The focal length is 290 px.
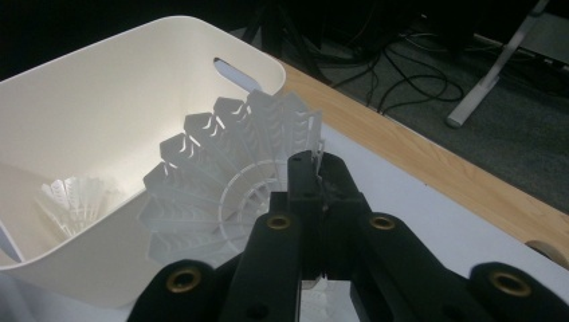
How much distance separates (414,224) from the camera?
34.2cm

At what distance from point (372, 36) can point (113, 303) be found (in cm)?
163.5

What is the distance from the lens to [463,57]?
1.710m

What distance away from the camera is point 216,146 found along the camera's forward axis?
0.169m

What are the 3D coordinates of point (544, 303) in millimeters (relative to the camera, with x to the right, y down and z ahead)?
(45, 25, 50)

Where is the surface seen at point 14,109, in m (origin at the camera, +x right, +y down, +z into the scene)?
(-0.245, -0.047, 0.263)

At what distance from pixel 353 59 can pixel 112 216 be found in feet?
5.409

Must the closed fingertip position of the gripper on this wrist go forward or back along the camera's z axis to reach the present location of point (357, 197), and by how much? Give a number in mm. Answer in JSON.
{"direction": "back", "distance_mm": 31}

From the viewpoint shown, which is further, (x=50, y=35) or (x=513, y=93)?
(x=513, y=93)

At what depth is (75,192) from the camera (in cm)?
29.3

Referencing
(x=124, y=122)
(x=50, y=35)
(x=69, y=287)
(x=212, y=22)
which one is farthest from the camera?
(x=212, y=22)

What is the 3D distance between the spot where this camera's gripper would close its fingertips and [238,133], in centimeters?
7.2

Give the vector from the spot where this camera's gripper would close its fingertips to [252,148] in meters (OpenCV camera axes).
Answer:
(-0.027, -0.014, 0.059)

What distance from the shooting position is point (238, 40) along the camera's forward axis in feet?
0.987

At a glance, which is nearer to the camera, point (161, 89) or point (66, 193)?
point (66, 193)

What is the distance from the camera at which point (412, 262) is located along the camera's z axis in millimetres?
59

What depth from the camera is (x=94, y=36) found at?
1.095 m

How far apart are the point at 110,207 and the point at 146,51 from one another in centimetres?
18.5

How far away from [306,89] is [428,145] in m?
0.222

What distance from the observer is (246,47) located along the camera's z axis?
298 millimetres

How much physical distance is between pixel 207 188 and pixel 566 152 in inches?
67.29

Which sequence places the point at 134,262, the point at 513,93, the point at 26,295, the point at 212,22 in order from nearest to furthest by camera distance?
the point at 134,262
the point at 26,295
the point at 212,22
the point at 513,93

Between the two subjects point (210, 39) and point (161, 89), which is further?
point (161, 89)

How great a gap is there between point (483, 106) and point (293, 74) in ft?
4.404

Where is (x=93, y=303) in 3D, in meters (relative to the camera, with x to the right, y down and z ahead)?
(-0.158, 0.119, 0.240)

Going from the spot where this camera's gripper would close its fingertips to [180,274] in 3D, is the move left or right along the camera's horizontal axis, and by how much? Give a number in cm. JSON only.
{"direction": "left", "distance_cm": 3.0}

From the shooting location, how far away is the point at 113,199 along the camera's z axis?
346 mm
